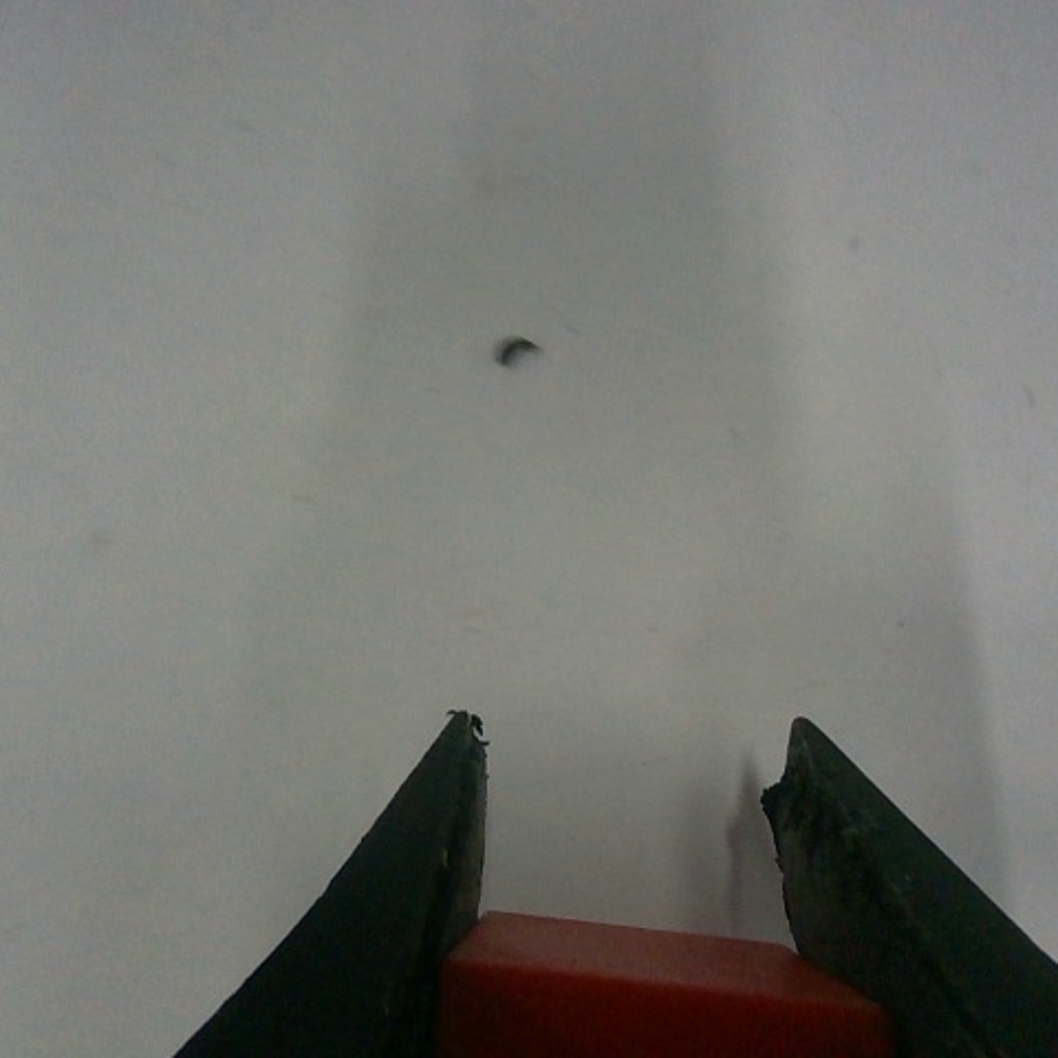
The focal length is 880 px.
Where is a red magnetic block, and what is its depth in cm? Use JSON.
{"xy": [536, 986], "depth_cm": 6.9}
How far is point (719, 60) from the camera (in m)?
0.154
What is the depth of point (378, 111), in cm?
15.6
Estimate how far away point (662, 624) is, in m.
0.125
